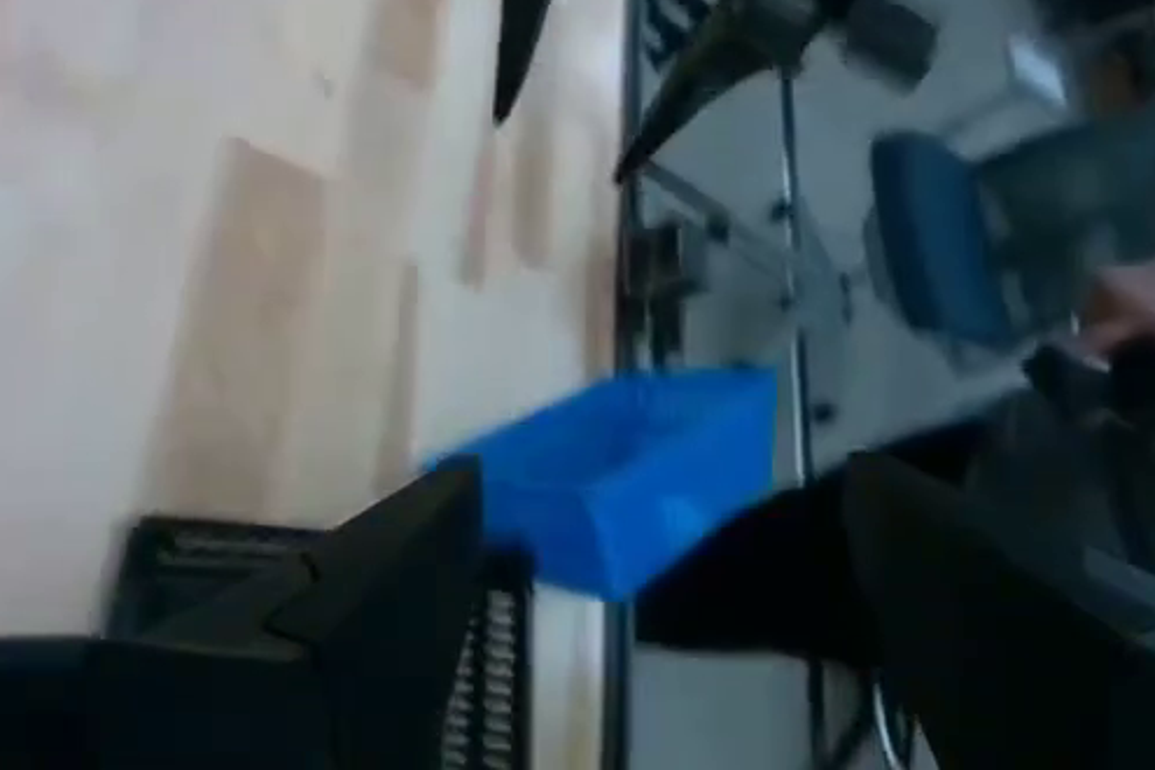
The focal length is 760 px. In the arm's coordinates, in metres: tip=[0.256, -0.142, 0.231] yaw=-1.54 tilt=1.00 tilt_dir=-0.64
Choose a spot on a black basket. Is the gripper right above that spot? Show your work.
Black basket: pixel (190, 556)
Going straight down, the gripper lands at: (198, 577)
Error right in the picture ≈ -0.004 m
Error up in the picture ≈ 0.006 m
Picture right, in the arm's axes = (cos(yaw), sin(yaw)) = (cos(-1.54), sin(-1.54)) = (0.031, -1.000)
Picture up, in the arm's axes = (-sin(yaw), cos(yaw)) = (1.000, 0.031)
Move = error right × picture right + error up × picture up = -0.004 × (0.031, -1.000) + 0.006 × (1.000, 0.031) = (0.006, 0.004) m
Target = tip + move = (0.256, -0.142) + (0.006, 0.004) = (0.262, -0.138) m
Distance to move = √(0.006² + 0.004²) = 0.007 m
Lined up (within 0.02 m)? 0.007 < 0.02, so yes
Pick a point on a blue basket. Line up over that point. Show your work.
Blue basket: pixel (619, 474)
Going straight down, the gripper lands at: (198, 577)
Error right in the picture ≈ 0.126 m
Error up in the picture ≈ 0.043 m
Picture right, in the arm's axes = (cos(yaw), sin(yaw)) = (cos(-1.54), sin(-1.54)) = (0.031, -1.000)
Picture up, in the arm's axes = (-sin(yaw), cos(yaw)) = (1.000, 0.031)
Move = error right × picture right + error up × picture up = 0.126 × (0.031, -1.000) + 0.043 × (1.000, 0.031) = (0.047, -0.125) m
Target = tip + move = (0.256, -0.142) + (0.047, -0.125) = (0.303, -0.267) m
Distance to move = √(0.047² + (-0.125)²) = 0.134 m
Lined up to begin with (within 0.02 m)? 0.134 ≥ 0.02, so no
